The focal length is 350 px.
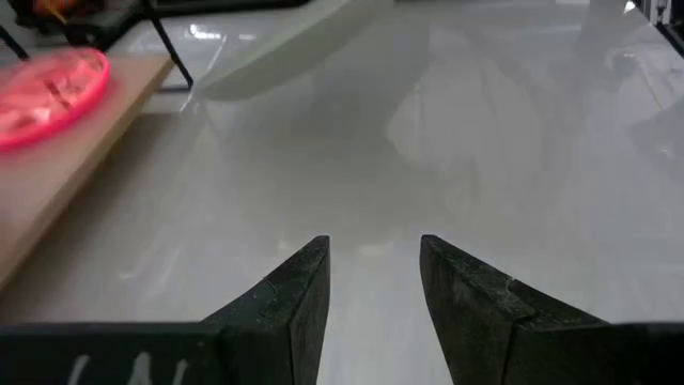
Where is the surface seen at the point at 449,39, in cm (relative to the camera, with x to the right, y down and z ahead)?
(12.3, -18.4, 40.5)

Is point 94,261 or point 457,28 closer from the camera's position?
point 94,261

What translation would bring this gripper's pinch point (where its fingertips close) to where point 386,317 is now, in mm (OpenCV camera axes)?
(15, 55, 101)

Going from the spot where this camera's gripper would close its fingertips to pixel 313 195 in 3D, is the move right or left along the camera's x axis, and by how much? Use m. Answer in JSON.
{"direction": "left", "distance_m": 0.035}

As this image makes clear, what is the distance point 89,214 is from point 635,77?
0.511 m

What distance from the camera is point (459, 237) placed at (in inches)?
9.38

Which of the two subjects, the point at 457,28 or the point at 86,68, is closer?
the point at 86,68

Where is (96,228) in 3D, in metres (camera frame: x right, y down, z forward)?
(-0.211, 0.027, 0.292)

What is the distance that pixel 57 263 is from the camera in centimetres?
27.4

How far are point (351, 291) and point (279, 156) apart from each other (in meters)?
0.149

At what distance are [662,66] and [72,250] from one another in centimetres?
54.6

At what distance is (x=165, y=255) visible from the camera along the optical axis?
0.265m

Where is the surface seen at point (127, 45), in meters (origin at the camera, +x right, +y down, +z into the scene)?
(-0.330, -0.229, 0.521)

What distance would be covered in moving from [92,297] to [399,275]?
222 millimetres

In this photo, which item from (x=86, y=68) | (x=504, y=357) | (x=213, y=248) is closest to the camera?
(x=504, y=357)

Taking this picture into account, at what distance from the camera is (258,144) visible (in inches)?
13.09

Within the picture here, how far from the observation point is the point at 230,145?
0.337 meters

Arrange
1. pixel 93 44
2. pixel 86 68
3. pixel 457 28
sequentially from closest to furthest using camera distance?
1. pixel 86 68
2. pixel 457 28
3. pixel 93 44

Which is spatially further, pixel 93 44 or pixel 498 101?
pixel 93 44

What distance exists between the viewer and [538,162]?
0.270m

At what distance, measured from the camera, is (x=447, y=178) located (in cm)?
27.3

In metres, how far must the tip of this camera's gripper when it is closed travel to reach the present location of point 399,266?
0.128

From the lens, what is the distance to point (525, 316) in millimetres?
59

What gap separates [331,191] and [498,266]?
0.134m

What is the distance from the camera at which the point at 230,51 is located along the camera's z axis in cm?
46.0

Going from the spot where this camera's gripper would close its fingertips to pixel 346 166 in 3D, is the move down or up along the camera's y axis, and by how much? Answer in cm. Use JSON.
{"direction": "up", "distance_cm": 4.5}

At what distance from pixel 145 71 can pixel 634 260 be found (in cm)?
45.3
